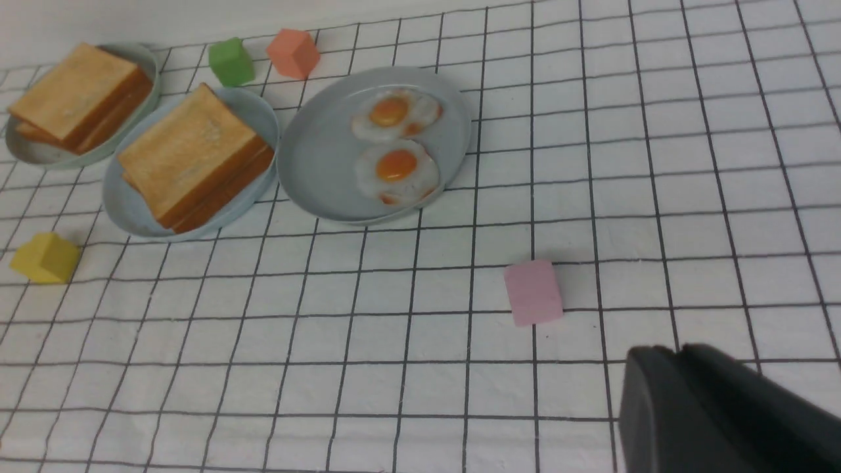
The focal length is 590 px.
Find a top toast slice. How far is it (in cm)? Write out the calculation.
Position in the image: (197, 146)
Opposite edges: (142, 194), (234, 114)
Size in the image = sqrt((234 - 142)^2 + (194 - 114)^2) = 122 px
True size ≈ 11.1 cm
Distance = focal length * true size / size in the image = 590 * 11.1 / 122 = 53.7 cm
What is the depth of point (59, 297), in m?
0.559
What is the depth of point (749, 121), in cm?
48.5
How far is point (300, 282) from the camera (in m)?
0.505
